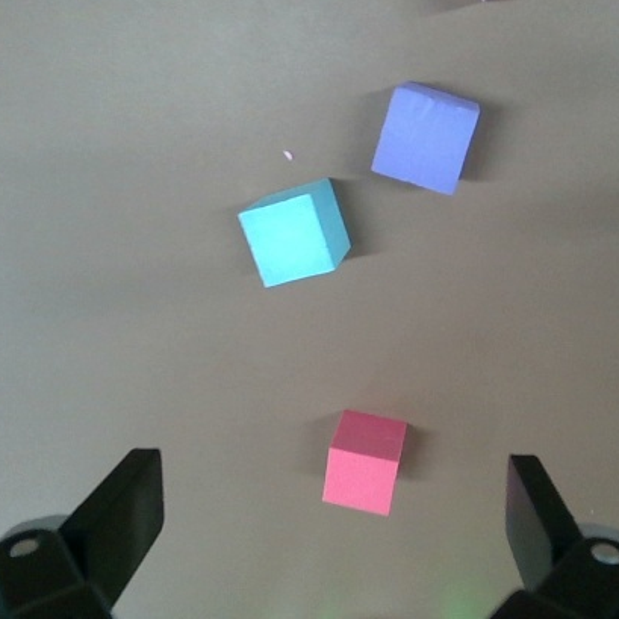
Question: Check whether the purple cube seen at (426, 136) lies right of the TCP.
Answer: Yes

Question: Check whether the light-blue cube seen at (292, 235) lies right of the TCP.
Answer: No

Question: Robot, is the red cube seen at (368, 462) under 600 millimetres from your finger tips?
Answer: Yes

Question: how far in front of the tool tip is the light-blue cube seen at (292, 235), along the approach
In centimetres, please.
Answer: Approx. 27.8 centimetres

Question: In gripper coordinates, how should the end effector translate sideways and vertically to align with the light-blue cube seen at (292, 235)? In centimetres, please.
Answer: Left: 4.9 centimetres; up: 5.8 centimetres

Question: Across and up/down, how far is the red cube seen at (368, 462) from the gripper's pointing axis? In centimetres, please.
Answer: Right: 0.6 centimetres; down: 13.7 centimetres

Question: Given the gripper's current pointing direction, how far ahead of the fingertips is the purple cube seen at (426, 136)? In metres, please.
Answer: Approx. 0.244 metres

